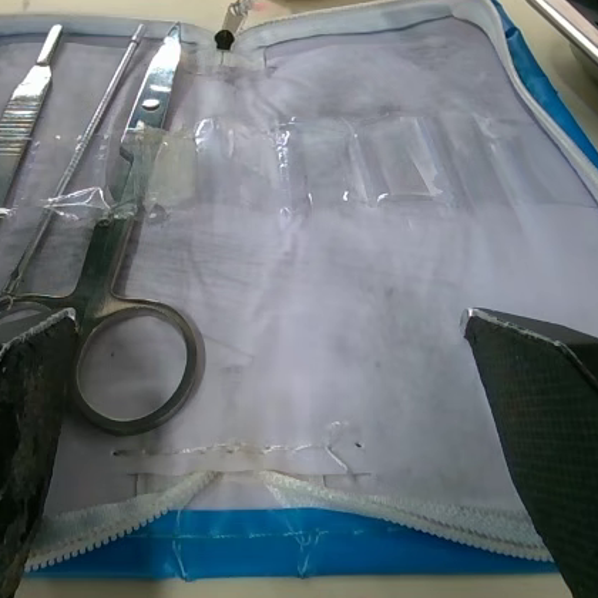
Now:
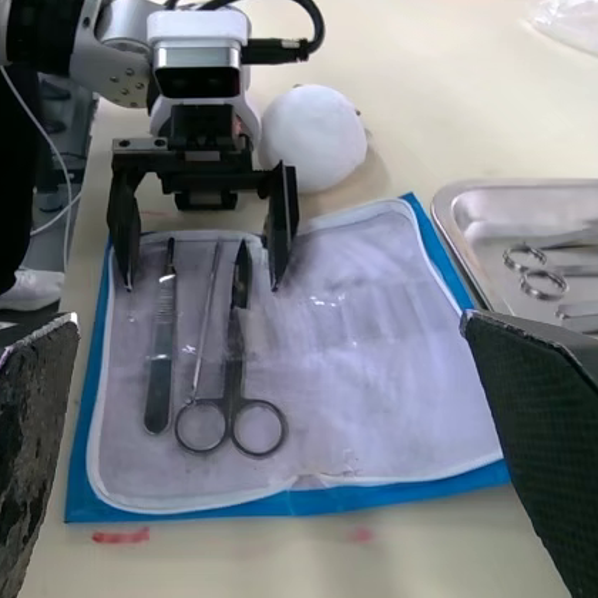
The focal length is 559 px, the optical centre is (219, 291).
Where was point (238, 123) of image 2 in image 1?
out of view
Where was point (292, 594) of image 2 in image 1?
out of view
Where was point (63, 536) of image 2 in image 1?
out of view
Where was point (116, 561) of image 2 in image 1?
out of view
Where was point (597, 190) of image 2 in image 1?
out of view
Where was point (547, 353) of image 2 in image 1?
on the gripper
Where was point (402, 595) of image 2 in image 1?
out of view
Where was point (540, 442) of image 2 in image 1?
on the gripper
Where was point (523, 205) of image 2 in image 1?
out of view
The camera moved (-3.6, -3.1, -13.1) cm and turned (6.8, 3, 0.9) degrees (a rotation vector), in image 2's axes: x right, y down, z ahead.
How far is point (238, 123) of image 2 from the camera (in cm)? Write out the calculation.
Same point in image 1: out of view, so can't triangulate
Depth by eye ≈ 30.9 cm
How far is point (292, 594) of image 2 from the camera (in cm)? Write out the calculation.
Same point in image 1: out of view, so can't triangulate
Depth by eye ≈ 19.1 cm
